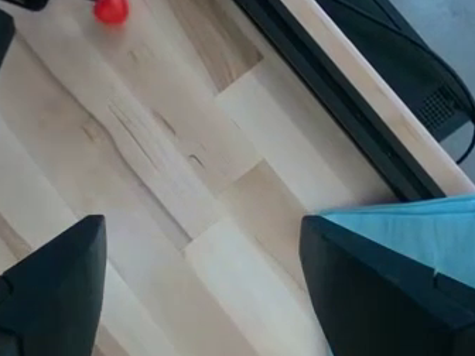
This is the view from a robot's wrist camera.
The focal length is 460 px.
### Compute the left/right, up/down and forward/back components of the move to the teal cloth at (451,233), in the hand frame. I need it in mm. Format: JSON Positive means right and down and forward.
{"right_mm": 162, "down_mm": 88, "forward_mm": 151}

